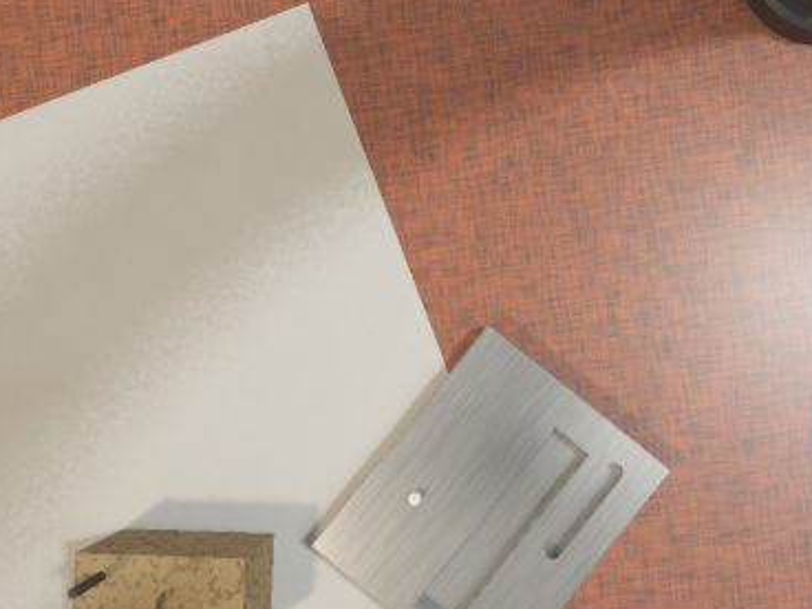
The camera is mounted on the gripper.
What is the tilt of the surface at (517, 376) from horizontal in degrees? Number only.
0
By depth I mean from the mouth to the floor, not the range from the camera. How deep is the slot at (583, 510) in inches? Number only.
0.4
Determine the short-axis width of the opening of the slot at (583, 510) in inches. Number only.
0.4
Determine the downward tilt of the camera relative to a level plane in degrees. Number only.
83
